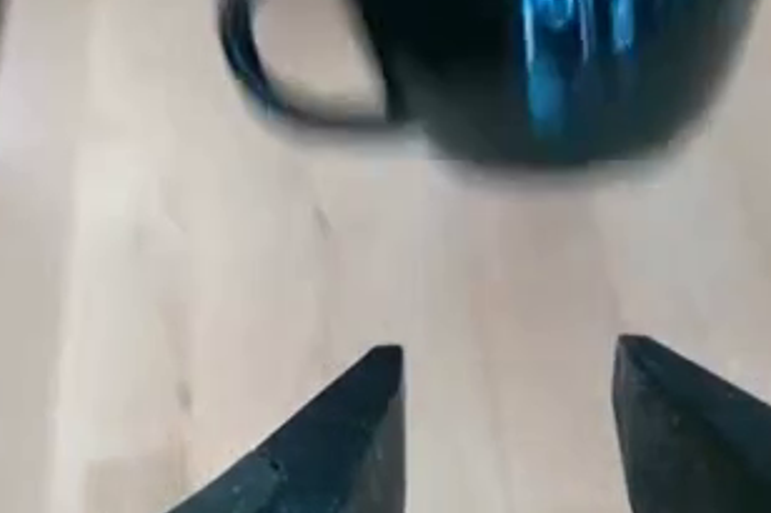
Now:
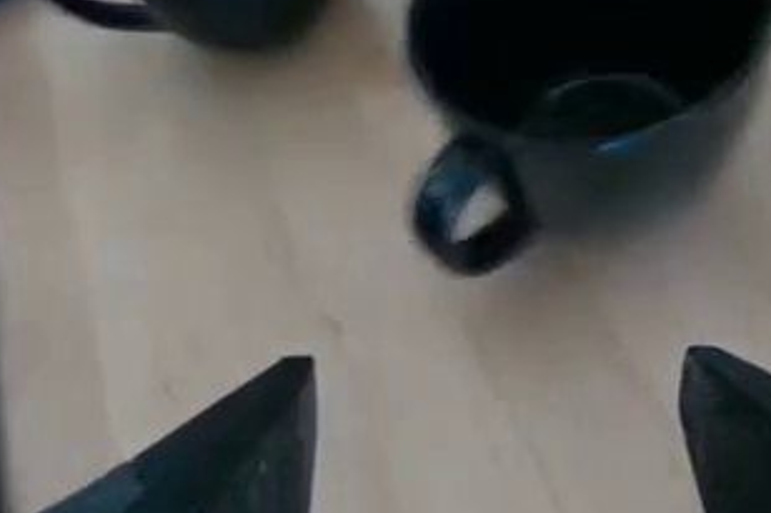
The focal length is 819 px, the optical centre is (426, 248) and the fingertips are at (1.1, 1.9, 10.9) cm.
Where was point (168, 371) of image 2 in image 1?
[143, 225]
